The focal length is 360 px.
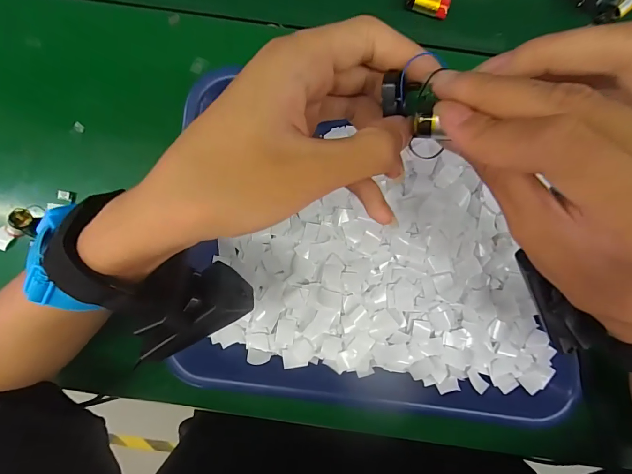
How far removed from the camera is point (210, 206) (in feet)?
0.452

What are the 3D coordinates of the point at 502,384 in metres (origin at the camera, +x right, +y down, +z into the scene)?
(0.158, 0.124, 0.298)

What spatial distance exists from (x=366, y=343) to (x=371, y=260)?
69 mm

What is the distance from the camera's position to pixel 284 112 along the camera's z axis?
138mm

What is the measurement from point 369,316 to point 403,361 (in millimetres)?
49

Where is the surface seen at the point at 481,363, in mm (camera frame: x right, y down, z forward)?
(140, 107, 299)

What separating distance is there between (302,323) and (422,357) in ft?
0.346

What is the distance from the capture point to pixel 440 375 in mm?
294

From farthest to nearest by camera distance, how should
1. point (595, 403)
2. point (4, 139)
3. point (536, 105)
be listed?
1. point (4, 139)
2. point (595, 403)
3. point (536, 105)

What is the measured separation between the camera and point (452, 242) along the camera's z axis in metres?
0.292

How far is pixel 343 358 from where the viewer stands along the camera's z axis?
0.300m

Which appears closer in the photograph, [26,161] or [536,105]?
[536,105]

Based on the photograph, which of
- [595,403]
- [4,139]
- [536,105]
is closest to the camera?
[536,105]

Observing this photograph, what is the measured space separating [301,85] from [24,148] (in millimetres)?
307

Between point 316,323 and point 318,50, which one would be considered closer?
point 318,50

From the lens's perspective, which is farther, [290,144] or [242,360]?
[242,360]

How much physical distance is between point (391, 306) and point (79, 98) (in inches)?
12.89

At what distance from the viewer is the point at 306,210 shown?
0.304 m

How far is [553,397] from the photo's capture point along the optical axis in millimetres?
283

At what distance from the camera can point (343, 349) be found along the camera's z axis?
0.986 feet

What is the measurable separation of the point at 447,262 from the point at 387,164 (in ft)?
0.579

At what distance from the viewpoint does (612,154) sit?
0.334 feet

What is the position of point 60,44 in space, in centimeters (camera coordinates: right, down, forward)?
(-22.2, -16.8, 32.1)
